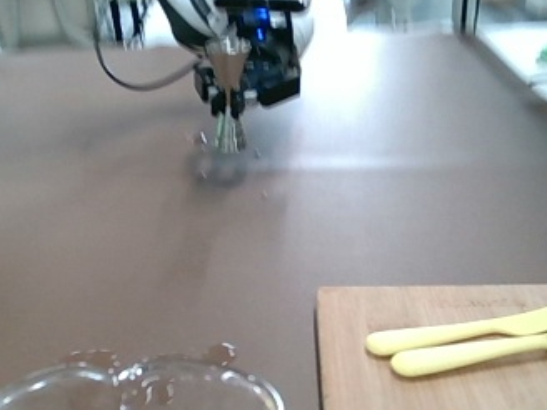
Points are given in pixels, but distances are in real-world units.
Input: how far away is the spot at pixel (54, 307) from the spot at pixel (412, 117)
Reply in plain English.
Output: Straight line: 598 mm.
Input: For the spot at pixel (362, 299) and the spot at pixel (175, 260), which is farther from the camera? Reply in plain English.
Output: That's the spot at pixel (175, 260).
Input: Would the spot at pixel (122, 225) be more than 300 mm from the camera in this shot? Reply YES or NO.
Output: YES.
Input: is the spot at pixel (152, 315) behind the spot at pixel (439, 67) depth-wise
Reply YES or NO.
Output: NO.
